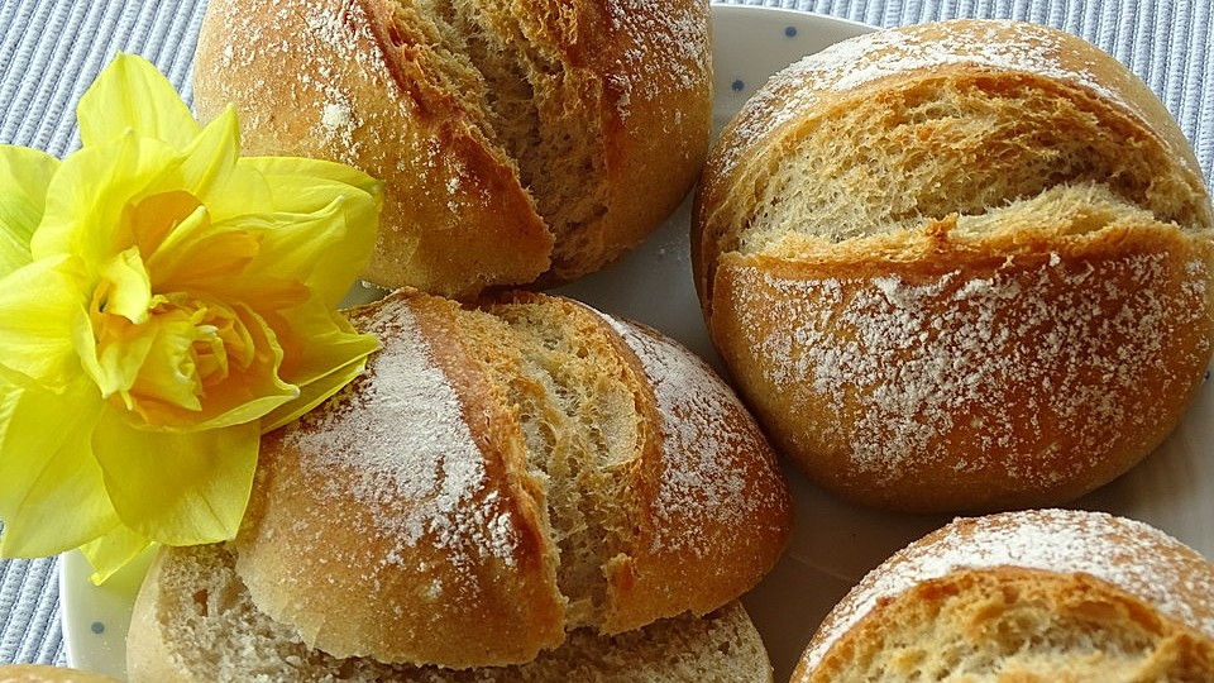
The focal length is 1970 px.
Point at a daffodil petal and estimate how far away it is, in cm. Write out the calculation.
Location: (299, 256)
Opposite edges: (196, 285), (372, 235)
Size in the image = √((372 - 196)² + (285 - 235)²) = 183 px
Real size ≈ 3.0 cm
Depth = focal length · real size / size in the image = 1970 · 3.0 / 183 = 32.3 cm
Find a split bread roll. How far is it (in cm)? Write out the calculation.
Location: (508, 488)
Opposite edges: (243, 526), (770, 454)
Size in the image = √((770 - 243)² + (526 - 454)²) = 532 px
Real size ≈ 8.7 cm
Depth = focal length · real size / size in the image = 1970 · 8.7 / 532 = 32.2 cm
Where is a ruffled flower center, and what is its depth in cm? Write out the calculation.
Location: (162, 323)
Opposite edges: (144, 199), (177, 421)
Size in the image = √((177 - 144)² + (421 - 199)²) = 224 px
Real size ≈ 3.5 cm
Depth = focal length · real size / size in the image = 1970 · 3.5 / 224 = 30.8 cm
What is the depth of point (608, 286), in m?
0.39
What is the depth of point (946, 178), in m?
0.34
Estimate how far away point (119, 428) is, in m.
0.32
